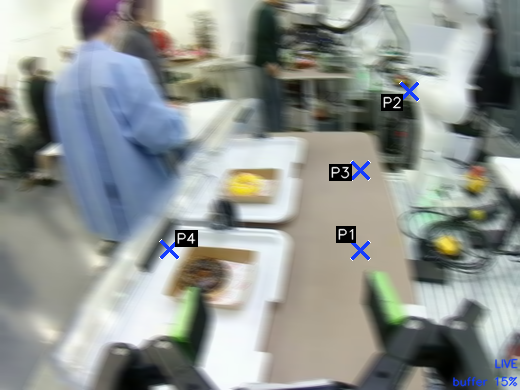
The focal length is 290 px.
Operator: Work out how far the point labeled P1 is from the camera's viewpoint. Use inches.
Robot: 22.8 inches.
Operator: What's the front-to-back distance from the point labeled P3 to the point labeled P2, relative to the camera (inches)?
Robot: 47.4 inches.
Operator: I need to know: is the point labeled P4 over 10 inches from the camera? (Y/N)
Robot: Y.
